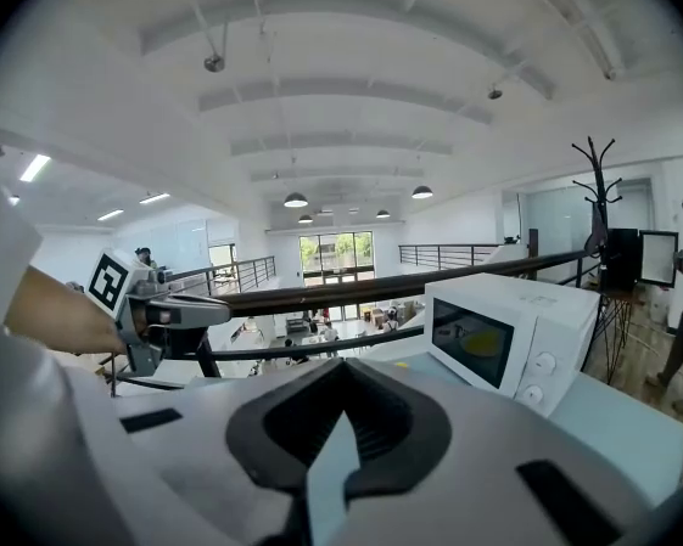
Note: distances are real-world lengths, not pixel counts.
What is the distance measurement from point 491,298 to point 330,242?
624.5 centimetres

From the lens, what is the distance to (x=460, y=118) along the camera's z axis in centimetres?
262.0

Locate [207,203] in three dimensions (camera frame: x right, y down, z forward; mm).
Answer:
(-2605, -1313, 2994)

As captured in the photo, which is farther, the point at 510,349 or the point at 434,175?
the point at 434,175

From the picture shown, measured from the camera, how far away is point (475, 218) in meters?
3.927

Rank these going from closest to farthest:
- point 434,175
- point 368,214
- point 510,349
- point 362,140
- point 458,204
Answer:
point 510,349
point 362,140
point 458,204
point 434,175
point 368,214

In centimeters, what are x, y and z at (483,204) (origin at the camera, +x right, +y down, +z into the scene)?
(345.3, -163.3, 359.0)

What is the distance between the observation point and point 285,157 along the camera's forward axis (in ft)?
13.110

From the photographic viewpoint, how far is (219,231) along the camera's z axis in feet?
14.993

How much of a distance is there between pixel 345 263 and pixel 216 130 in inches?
208.45

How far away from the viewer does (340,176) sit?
191.94 inches

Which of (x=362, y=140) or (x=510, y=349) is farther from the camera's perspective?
(x=362, y=140)

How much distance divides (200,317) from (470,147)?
566.0 cm

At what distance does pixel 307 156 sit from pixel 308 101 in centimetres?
173.7

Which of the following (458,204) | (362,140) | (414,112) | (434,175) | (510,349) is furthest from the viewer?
(434,175)

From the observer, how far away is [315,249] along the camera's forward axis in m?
6.367

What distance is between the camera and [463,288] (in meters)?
0.437

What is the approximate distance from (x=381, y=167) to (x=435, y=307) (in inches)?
219.94

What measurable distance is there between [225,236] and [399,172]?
550.6cm

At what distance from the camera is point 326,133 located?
336.2 cm

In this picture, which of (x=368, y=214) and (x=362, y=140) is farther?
(x=368, y=214)

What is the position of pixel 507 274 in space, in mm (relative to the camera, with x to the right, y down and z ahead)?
(789, 14, 695)

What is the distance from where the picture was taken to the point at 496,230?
11.044 ft
